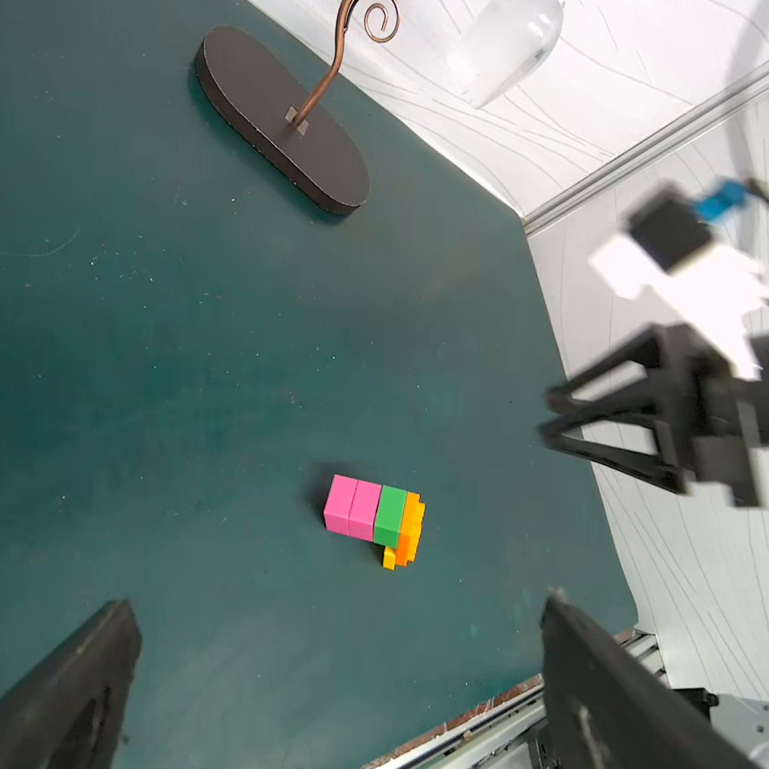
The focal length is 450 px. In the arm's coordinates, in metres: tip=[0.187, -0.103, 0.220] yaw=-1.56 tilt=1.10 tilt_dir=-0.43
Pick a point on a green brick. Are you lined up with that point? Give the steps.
Green brick: pixel (388, 523)
Where the gripper would land, going straight down: (86, 622)
Error right in the image ≈ 0.179 m
Error up in the image ≈ 0.060 m
Image right, in the arm's axes = (cos(yaw), sin(yaw)) = (cos(-1.56), sin(-1.56)) = (0.011, -1.000)
Image up, in the arm's axes = (-sin(yaw), cos(yaw)) = (1.000, 0.011)
Move = error right × image right + error up × image up = 0.179 × (0.011, -1.000) + 0.060 × (1.000, 0.011) = (0.062, -0.178) m
New position = tip + move = (0.187, -0.103) + (0.062, -0.178) = (0.249, -0.281) m
Length of the move = √(0.062² + (-0.178)²) = 0.188 m
Lined up (within 0.02 m)? 0.188 ≥ 0.02, so no
